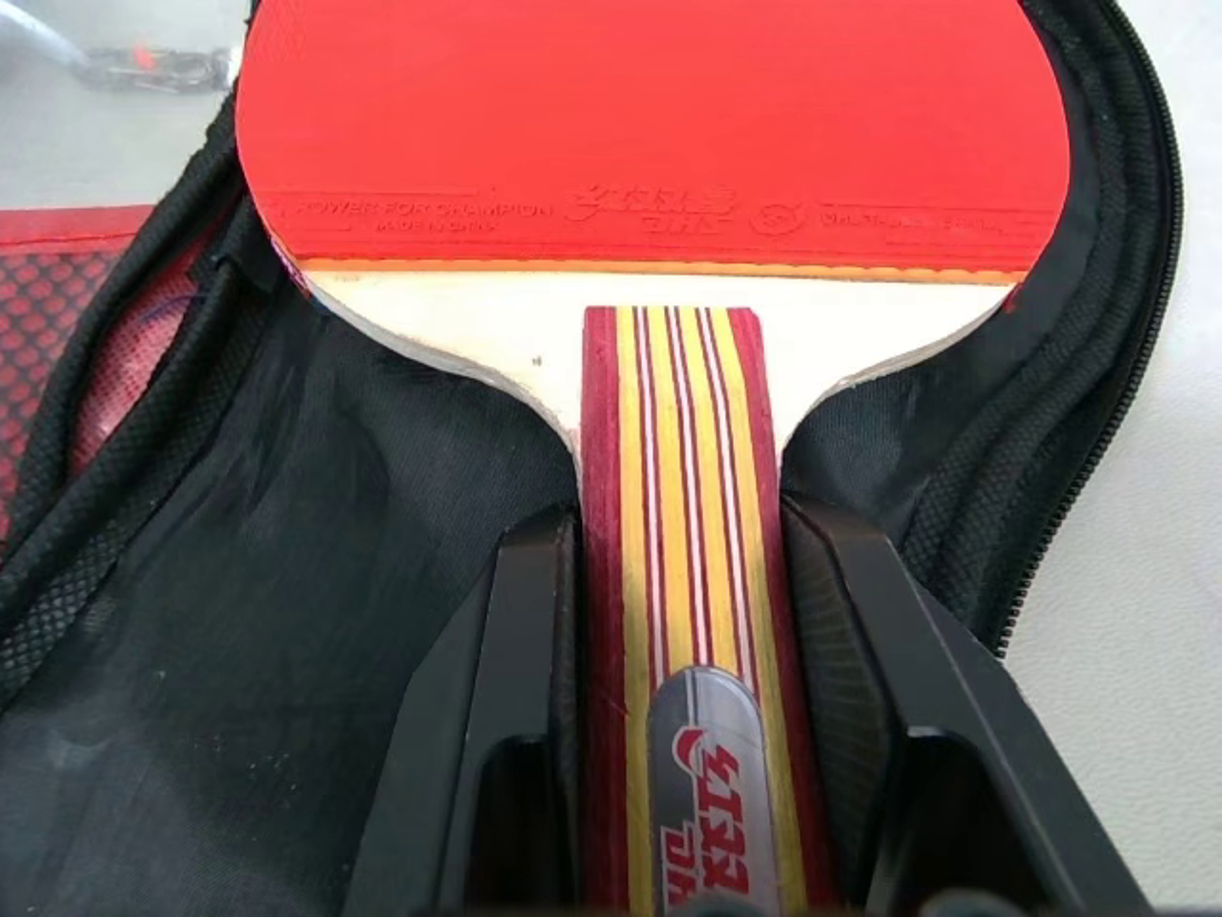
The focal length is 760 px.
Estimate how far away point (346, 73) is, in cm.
12.5
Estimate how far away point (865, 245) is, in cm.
11.8
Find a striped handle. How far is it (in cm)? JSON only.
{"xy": [701, 793], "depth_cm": 7.3}
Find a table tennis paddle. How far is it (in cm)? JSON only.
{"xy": [673, 220], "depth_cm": 11.7}
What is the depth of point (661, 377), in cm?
9.9
